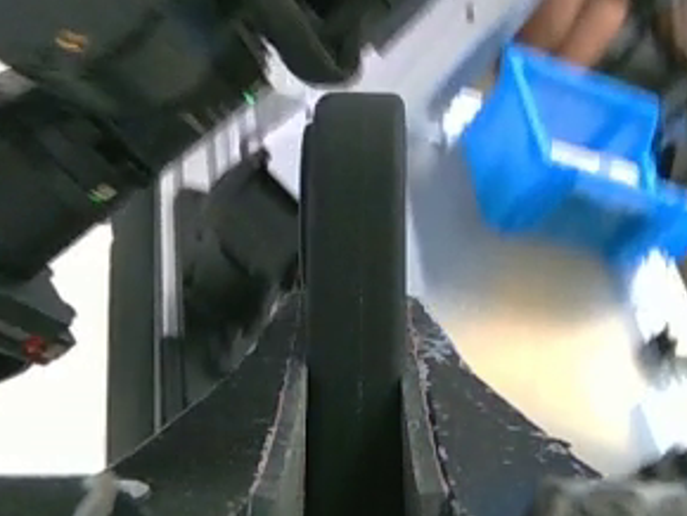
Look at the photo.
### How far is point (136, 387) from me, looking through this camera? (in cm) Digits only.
62.4

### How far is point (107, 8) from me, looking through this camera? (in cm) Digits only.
21.2

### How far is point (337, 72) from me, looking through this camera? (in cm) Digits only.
28.9

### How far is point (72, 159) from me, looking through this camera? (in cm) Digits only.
28.5

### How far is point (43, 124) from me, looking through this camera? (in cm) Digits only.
28.2

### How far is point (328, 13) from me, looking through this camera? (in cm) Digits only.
28.2

